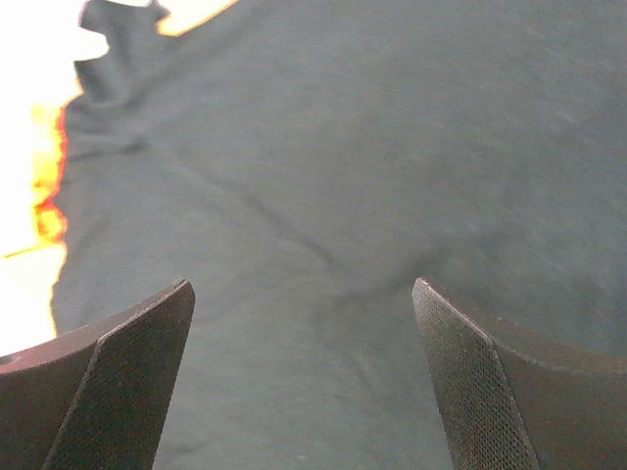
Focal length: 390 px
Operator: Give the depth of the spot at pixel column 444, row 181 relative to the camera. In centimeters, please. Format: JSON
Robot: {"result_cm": 25.3}
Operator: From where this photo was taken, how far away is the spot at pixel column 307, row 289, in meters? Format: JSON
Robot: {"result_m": 0.304}
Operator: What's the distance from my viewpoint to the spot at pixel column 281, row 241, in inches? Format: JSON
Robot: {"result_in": 12.6}
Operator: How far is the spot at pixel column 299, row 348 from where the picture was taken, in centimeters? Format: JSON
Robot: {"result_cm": 30.5}
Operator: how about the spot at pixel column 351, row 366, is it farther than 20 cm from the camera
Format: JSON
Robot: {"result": true}
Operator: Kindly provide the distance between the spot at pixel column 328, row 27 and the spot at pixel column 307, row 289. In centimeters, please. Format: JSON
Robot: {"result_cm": 21.2}
